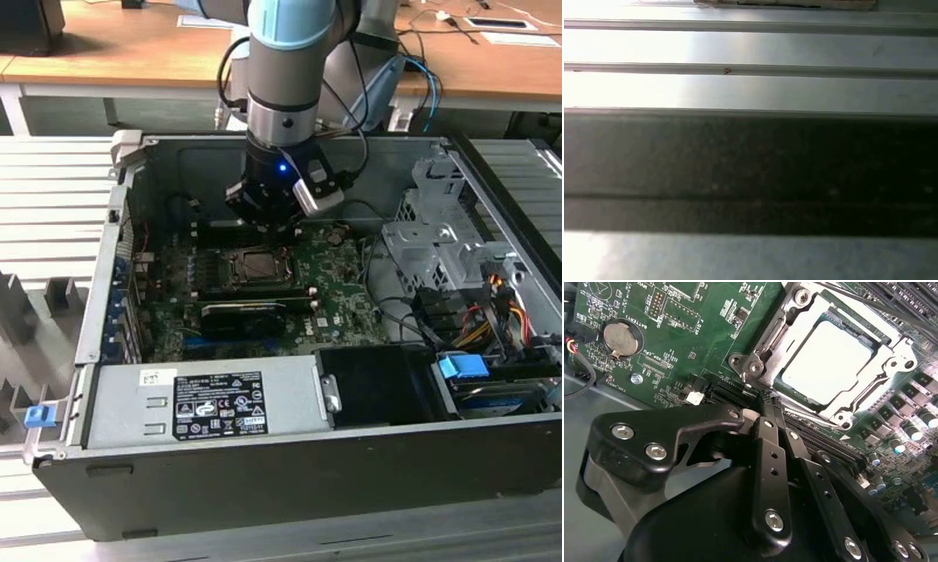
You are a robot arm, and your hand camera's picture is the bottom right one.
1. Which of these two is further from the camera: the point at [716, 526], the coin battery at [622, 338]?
It's the coin battery at [622, 338].
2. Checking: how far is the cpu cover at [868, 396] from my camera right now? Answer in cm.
It's roughly 15cm from the lens.
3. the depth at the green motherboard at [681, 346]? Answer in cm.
Depth: 14cm.
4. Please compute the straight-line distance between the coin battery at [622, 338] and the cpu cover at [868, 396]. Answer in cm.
Close to 16cm.
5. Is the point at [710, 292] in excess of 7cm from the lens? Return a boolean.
true
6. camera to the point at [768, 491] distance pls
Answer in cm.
7cm.
